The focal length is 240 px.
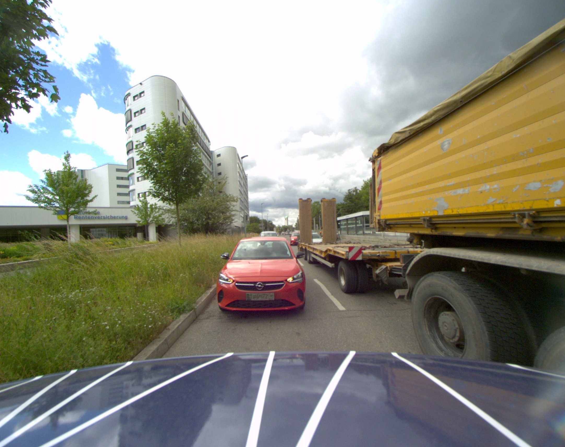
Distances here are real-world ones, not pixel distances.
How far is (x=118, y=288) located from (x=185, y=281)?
1799 millimetres

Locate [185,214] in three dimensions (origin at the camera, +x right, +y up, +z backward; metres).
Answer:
(-7.48, 0.69, -18.07)

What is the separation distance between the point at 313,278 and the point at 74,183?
18394 millimetres

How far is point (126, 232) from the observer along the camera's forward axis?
135 feet

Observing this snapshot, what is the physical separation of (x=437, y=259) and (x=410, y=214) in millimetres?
742

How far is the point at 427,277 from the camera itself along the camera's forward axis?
9.11 ft

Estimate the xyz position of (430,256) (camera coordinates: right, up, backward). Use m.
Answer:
(1.79, -0.41, -2.94)

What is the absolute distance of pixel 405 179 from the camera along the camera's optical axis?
2.79m

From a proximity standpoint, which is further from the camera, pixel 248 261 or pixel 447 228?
pixel 248 261

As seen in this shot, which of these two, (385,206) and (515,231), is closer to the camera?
(515,231)

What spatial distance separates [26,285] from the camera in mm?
5283

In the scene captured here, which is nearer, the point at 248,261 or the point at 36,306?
the point at 36,306

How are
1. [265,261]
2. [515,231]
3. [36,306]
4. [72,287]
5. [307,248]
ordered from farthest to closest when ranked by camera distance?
[307,248]
[265,261]
[72,287]
[36,306]
[515,231]

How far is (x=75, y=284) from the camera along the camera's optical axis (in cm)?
499

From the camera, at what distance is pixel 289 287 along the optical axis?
4.10m

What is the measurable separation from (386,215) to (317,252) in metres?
5.40

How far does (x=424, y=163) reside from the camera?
246cm

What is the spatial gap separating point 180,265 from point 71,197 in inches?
542

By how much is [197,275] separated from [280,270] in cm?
293

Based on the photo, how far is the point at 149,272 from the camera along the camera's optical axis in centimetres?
586

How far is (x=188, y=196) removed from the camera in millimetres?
10733

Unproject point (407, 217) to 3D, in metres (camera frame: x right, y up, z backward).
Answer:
(1.41, 0.06, -2.76)

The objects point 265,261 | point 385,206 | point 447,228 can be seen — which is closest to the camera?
point 447,228
